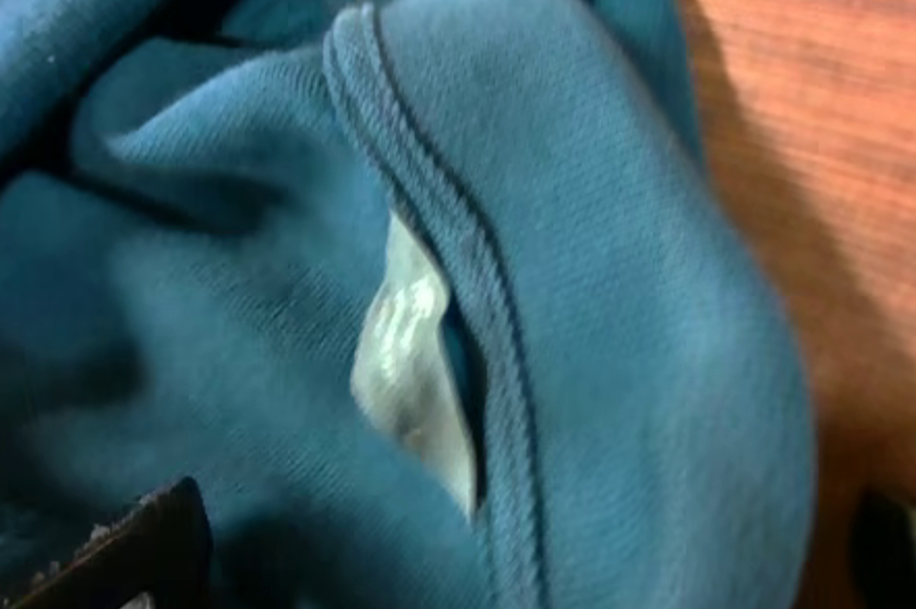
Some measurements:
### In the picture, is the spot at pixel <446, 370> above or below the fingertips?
Above

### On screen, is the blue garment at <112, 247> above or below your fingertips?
Above

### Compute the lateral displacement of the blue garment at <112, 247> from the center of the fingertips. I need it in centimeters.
Left 9.0 cm

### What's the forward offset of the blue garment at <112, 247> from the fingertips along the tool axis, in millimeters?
55 mm

